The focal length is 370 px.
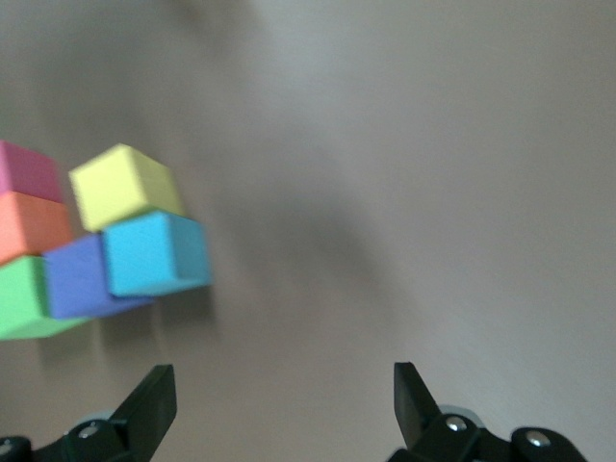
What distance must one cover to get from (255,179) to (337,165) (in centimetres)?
8.0

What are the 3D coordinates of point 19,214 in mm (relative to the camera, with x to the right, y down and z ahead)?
(-275, -17, 349)

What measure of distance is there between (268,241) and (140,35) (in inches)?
11.48

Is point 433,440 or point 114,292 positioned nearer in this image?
point 433,440

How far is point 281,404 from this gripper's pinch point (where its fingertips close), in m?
0.18

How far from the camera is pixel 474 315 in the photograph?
298mm

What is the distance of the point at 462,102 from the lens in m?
0.33

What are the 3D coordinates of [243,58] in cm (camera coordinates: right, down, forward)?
(-6.9, -18.2, 38.6)

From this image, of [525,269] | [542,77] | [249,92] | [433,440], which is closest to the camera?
[433,440]

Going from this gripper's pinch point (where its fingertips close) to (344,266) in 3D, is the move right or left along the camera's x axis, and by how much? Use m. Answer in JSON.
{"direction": "right", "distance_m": 0.040}

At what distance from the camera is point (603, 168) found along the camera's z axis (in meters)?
0.29

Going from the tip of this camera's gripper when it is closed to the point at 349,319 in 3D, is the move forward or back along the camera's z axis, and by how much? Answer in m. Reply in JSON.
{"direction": "forward", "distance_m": 0.155}

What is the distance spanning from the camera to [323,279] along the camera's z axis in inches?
12.98

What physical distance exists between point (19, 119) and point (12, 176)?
13.1cm

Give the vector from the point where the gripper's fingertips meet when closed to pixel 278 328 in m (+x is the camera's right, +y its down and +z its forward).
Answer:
(-0.017, 0.026, 0.168)

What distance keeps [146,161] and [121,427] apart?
287mm

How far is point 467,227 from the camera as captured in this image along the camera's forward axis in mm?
311

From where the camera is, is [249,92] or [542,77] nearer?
[542,77]

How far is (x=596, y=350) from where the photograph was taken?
27.6 cm

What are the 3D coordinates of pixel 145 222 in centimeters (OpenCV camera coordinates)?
(-13.6, -0.8, 30.7)

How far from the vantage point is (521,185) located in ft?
1.01

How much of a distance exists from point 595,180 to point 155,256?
0.36 meters

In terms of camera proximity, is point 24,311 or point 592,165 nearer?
point 592,165

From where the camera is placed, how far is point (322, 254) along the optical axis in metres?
0.33

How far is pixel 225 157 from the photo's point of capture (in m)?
0.37

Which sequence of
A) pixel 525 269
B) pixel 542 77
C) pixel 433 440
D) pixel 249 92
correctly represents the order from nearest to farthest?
pixel 433 440
pixel 525 269
pixel 542 77
pixel 249 92

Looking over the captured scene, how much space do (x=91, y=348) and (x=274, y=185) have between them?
24.6cm
